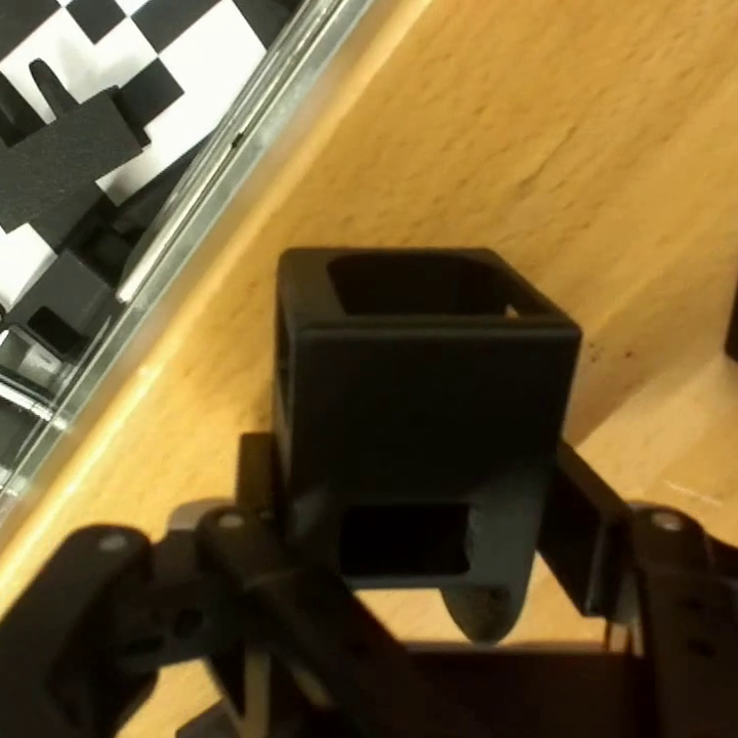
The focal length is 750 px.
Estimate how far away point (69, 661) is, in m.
0.090
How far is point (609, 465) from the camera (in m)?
0.179
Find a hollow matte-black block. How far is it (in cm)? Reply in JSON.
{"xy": [431, 411], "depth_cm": 12.0}
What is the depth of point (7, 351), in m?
0.410
